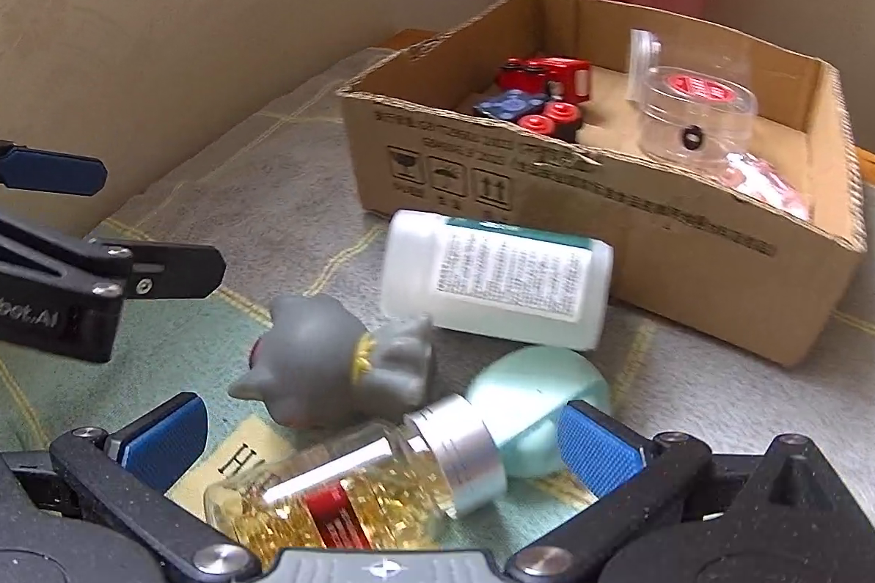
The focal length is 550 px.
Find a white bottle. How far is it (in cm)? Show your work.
Position in the image: (498, 279)
Edge pixels: (384, 261), (607, 298)
Size in pixels = sqrt((607 - 384)^2 + (298 - 261)^2) = 226 px
Physical size: about 8.2 cm
Distance from the camera = focal length * physical size / size in pixels = 550 * 8.2 / 226 = 20.0 cm
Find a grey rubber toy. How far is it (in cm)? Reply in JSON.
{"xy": [327, 372], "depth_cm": 19.4}
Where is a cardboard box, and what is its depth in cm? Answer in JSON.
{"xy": [705, 257], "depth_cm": 19.5}
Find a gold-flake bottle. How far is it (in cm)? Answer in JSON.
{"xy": [375, 485], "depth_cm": 15.7}
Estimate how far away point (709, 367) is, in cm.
21.2
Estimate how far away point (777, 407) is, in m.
0.189
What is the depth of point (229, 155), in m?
0.386
